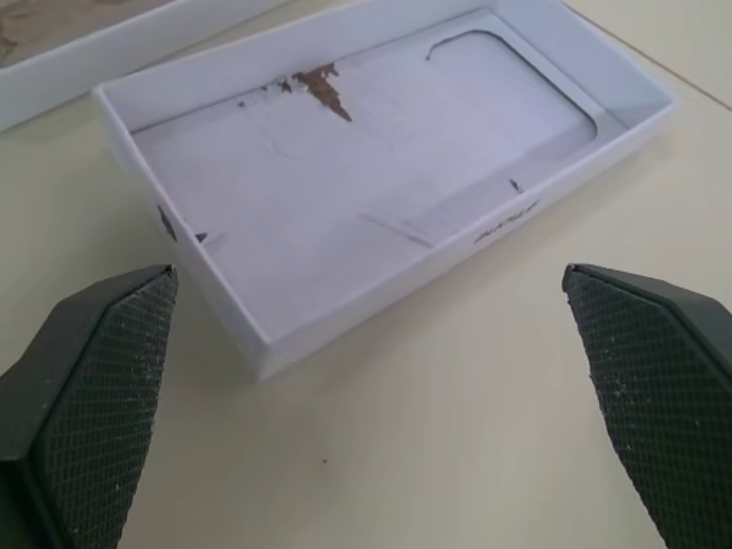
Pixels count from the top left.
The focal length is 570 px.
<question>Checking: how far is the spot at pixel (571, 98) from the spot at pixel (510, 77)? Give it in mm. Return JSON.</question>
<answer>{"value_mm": 30}</answer>
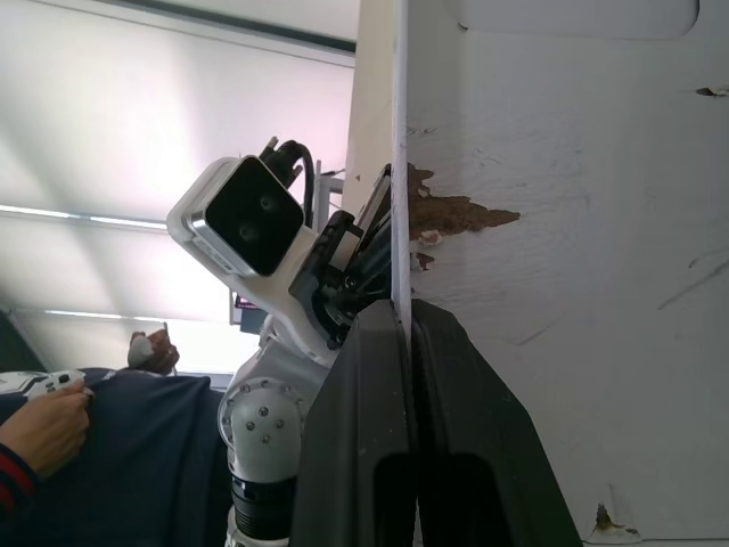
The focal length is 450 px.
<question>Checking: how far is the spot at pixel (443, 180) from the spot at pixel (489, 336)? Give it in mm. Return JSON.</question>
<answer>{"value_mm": 44}</answer>
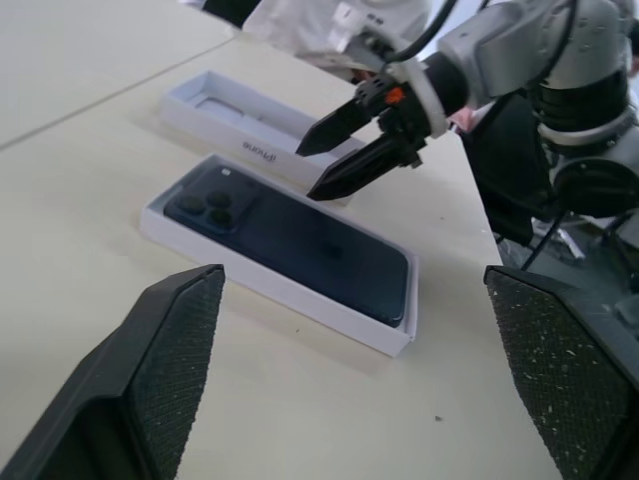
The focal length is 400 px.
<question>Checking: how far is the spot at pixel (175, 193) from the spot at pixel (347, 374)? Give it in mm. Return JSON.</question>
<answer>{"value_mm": 144}</answer>
